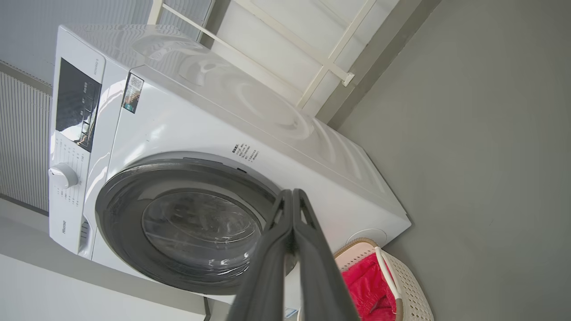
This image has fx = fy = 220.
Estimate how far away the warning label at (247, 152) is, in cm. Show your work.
Physical span ≈ 4.6 cm
Endpoints: (235, 145), (255, 158)
Span in the image = √((255 − 235)² + (158 − 145)²) = 24 px
Distance from the camera = focal length × physical span ÷ span in the image = 220 × 4.6 ÷ 24 = 42.2 cm
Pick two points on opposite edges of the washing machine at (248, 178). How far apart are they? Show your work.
Physical span ≈ 83.0 cm
Endpoints: (50, 121), (409, 225)
Span in the image = √((409 − 50)² + (225 − 121)²) = 374 px
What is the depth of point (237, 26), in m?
1.086
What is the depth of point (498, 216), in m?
0.386
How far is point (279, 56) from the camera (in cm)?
115.3
